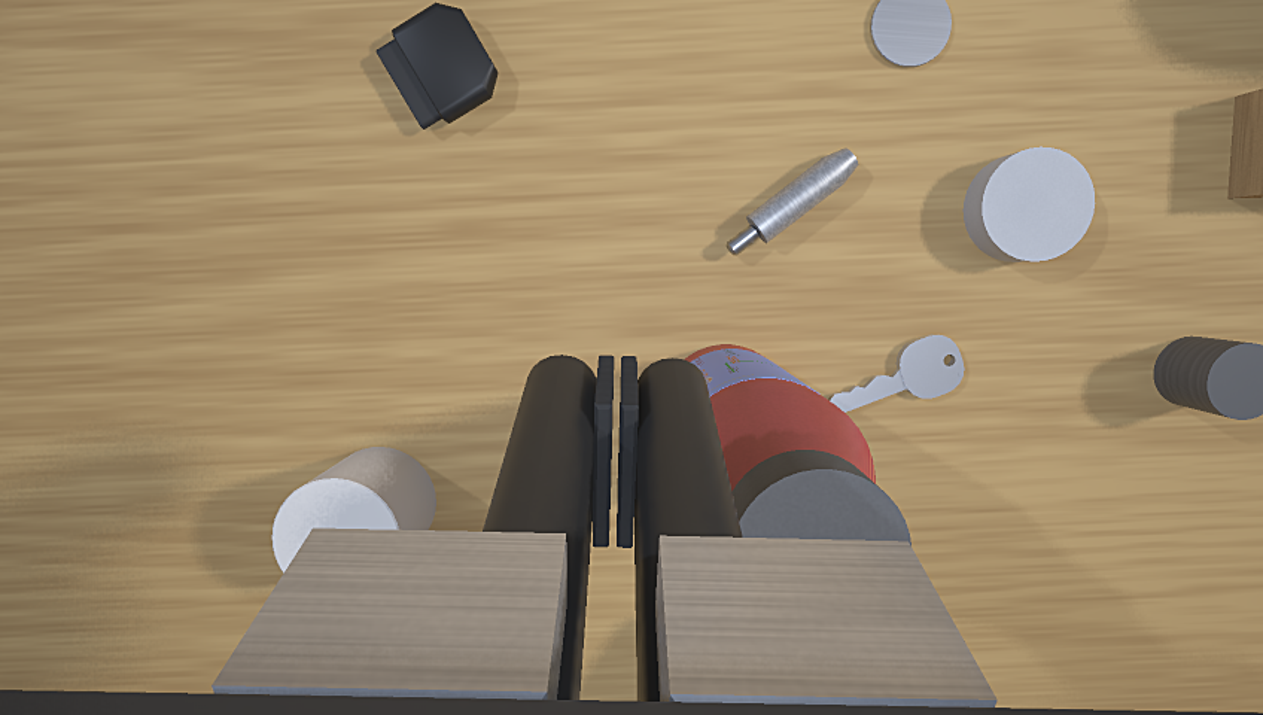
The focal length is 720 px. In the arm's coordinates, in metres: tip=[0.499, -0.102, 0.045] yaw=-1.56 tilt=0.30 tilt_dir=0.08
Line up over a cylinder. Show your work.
Cylinder: at (356, 499)
Spot straight below the gripper: (627, 339)
Offset right in the image ≈ -0.079 m
Offset up in the image ≈ -0.046 m
Image right, in the arm's axes = (cos(yaw), sin(yaw)) = (cos(-1.56), sin(-1.56)) = (0.011, -1.000)
Image up, in the arm's axes = (-sin(yaw), cos(yaw)) = (1.000, 0.011)
Move = offset right × image right + offset up × image up = -0.079 × (0.011, -1.000) + (-0.046) × (1.000, 0.011) = (-0.047, 0.078) m
New position = tip + move = (0.499, -0.102) + (-0.047, 0.078) = (0.452, -0.024) m
Distance to move = √((-0.047)² + 0.078²) = 0.091 m
Lined up before the move (within 0.02 m)? 0.091 ≥ 0.02, so no
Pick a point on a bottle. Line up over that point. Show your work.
Bottle: at (787, 458)
Spot straight below the gripper: (627, 339)
Offset right in the image ≈ 0.030 m
Offset up in the image ≈ -0.009 m
Image right, in the arm's axes = (cos(yaw), sin(yaw)) = (cos(-1.56), sin(-1.56)) = (0.011, -1.000)
Image up, in the arm's axes = (-sin(yaw), cos(yaw)) = (1.000, 0.011)
Move = offset right × image right + offset up × image up = 0.030 × (0.011, -1.000) + (-0.009) × (1.000, 0.011) = (-0.009, -0.030) m
New position = tip + move = (0.499, -0.102) + (-0.009, -0.030) = (0.490, -0.132) m
Distance to move = √((-0.009)² + (-0.030)²) = 0.031 m
Lined up before the move (within 0.02 m)? 0.031 ≥ 0.02, so no
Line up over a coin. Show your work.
Coin: at (910, 30)
Spot straight below the gripper: (627, 339)
Offset right in the image ≈ 0.088 m
Offset up in the image ≈ 0.102 m
Image right, in the arm's axes = (cos(yaw), sin(yaw)) = (cos(-1.56), sin(-1.56)) = (0.011, -1.000)
Image up, in the arm's axes = (-sin(yaw), cos(yaw)) = (1.000, 0.011)
Move = offset right × image right + offset up × image up = 0.088 × (0.011, -1.000) + 0.102 × (1.000, 0.011) = (0.103, -0.087) m
New position = tip + move = (0.499, -0.102) + (0.103, -0.087) = (0.602, -0.189) m
Distance to move = √(0.103² + (-0.087)²) = 0.135 m
Lined up before the move (within 0.02 m)? 0.135 ≥ 0.02, so no
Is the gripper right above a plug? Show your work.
Plug: at (796, 200)
Spot straight below the gripper: (627, 339)
Offset right in the image ≈ 0.053 m
Offset up in the image ≈ 0.046 m
Image right, in the arm's axes = (cos(yaw), sin(yaw)) = (cos(-1.56), sin(-1.56)) = (0.011, -1.000)
Image up, in the arm's axes = (-sin(yaw), cos(yaw)) = (1.000, 0.011)
Move = offset right × image right + offset up × image up = 0.053 × (0.011, -1.000) + 0.046 × (1.000, 0.011) = (0.047, -0.052) m
New position = tip + move = (0.499, -0.102) + (0.047, -0.052) = (0.546, -0.154) m
Distance to move = √(0.047² + (-0.052)²) = 0.070 m
Lined up (within 0.02 m)? 0.070 ≥ 0.02, so no
